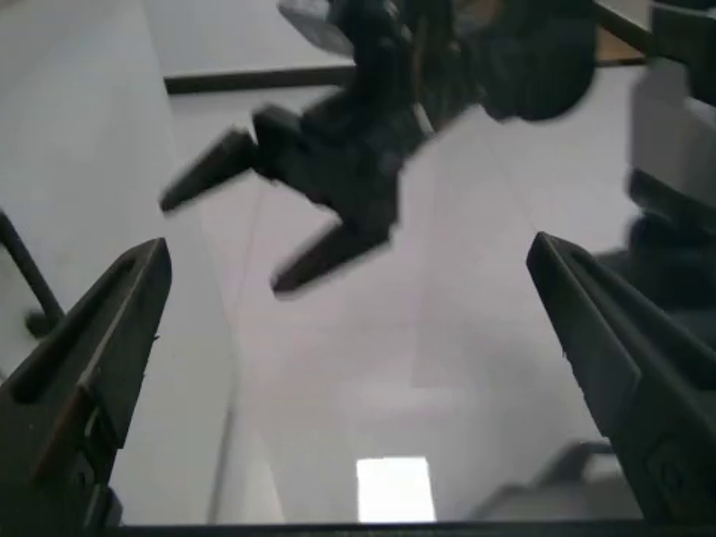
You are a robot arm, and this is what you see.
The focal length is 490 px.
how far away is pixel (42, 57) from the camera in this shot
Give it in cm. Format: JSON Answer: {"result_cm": 36.6}
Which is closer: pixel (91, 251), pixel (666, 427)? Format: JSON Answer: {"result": "pixel (666, 427)"}
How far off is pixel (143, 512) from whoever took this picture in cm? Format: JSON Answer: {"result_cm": 51.8}
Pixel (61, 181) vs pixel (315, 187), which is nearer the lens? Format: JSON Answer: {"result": "pixel (315, 187)"}
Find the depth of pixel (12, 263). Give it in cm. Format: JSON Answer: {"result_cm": 31.8}
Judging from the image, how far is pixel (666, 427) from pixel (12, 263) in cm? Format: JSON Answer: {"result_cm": 37.3}
